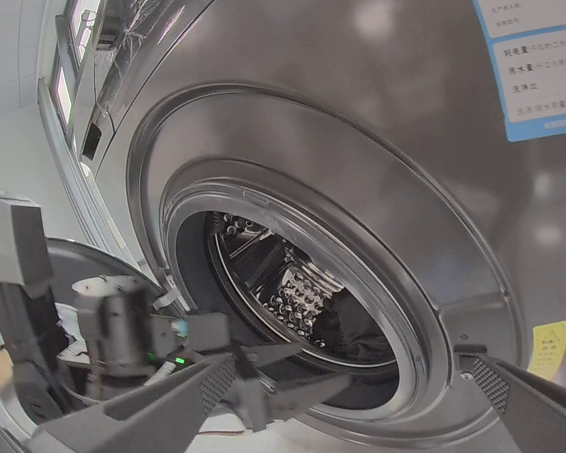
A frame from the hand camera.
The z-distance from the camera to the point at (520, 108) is 0.06 m.
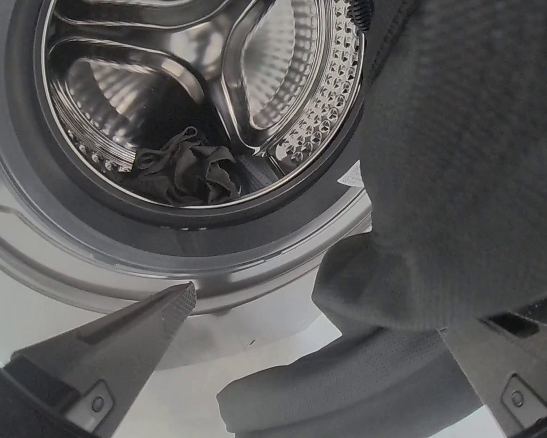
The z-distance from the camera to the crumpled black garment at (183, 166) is 0.30 m.
